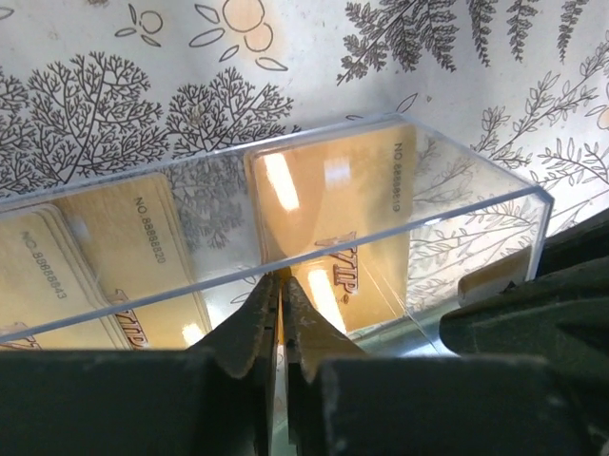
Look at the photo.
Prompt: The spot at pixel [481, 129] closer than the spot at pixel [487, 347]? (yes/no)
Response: no

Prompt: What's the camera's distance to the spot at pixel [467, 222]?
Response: Close to 7.0 in.

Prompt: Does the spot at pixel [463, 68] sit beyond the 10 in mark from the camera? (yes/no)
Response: no

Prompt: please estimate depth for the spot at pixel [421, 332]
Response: The depth is 7.7 in.

